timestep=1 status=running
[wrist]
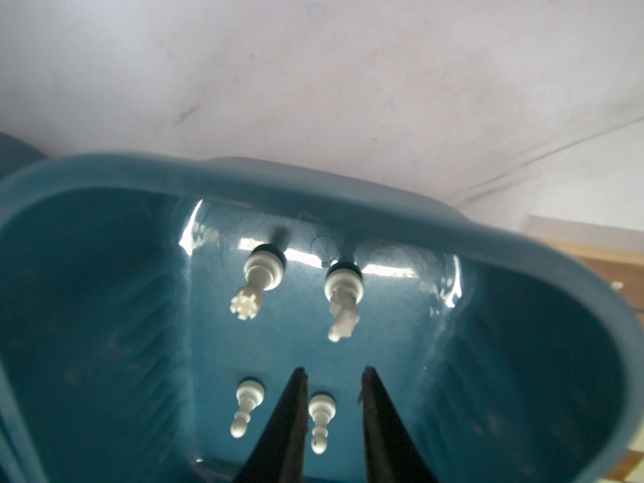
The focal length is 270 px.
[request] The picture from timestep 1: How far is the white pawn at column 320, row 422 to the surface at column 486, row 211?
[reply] Straight-line distance, the white pawn at column 320, row 422 to the surface at column 486, row 211: 0.135 m.
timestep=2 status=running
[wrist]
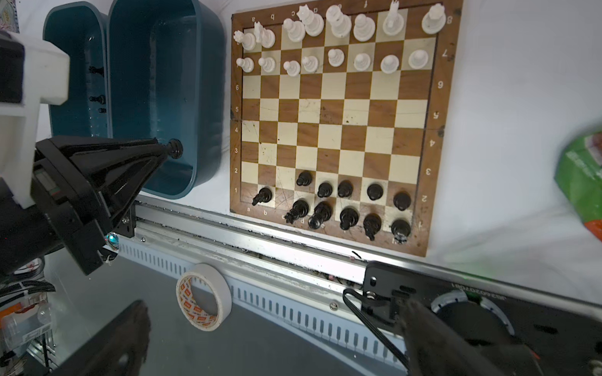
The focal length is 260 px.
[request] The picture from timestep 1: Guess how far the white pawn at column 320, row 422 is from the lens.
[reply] The picture puts the white pawn at column 320, row 422 at a depth of 0.155 m.
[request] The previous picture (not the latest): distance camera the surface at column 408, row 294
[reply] The surface at column 408, row 294 lies at roughly 0.128 m from the camera.
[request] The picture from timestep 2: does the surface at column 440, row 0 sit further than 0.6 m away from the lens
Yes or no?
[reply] no
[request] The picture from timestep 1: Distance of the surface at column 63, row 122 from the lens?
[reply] Along the camera's viewing axis, the surface at column 63, row 122 is 0.114 m out.
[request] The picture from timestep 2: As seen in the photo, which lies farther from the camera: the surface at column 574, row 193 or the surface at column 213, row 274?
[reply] Between the surface at column 213, row 274 and the surface at column 574, row 193, the one that lies farther from the camera is the surface at column 213, row 274.
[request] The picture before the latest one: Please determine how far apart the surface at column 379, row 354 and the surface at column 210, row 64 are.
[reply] The actual distance between the surface at column 379, row 354 and the surface at column 210, row 64 is close to 0.145 m.
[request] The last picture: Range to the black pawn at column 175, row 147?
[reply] The black pawn at column 175, row 147 sits 0.246 m from the camera.
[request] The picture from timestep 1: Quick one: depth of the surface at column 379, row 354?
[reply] The range from the camera to the surface at column 379, row 354 is 0.145 m.
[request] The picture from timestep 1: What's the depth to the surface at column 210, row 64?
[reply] From the look of it, the surface at column 210, row 64 is 0.099 m from the camera.
